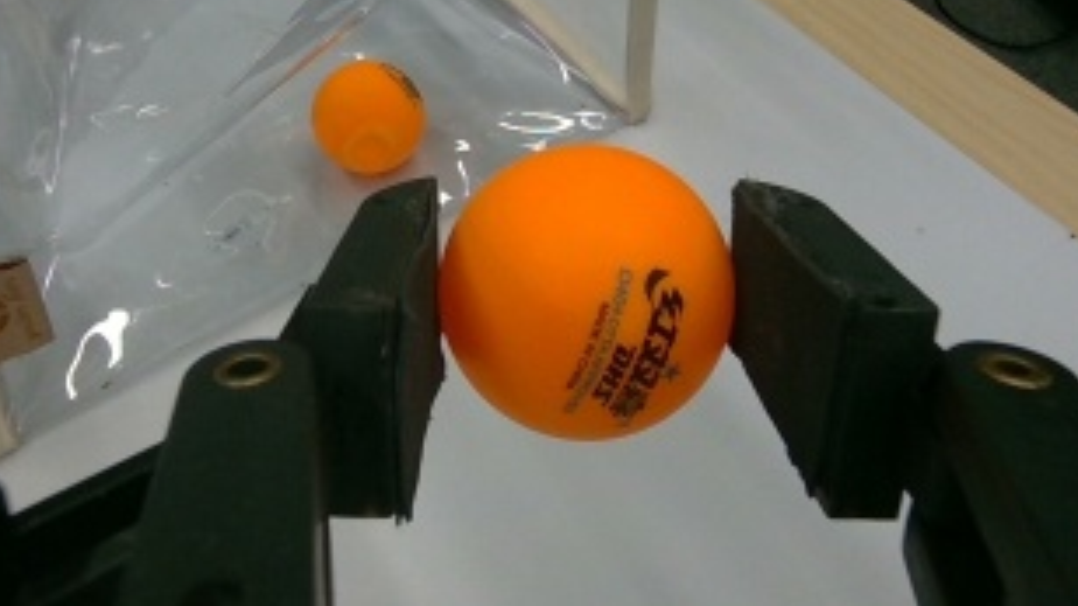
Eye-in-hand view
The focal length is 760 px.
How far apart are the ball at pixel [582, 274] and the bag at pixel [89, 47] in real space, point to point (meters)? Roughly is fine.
0.31m

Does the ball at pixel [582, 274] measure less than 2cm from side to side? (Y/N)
N

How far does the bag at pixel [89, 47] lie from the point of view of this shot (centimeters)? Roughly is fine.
32cm

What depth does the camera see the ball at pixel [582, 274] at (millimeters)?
79mm

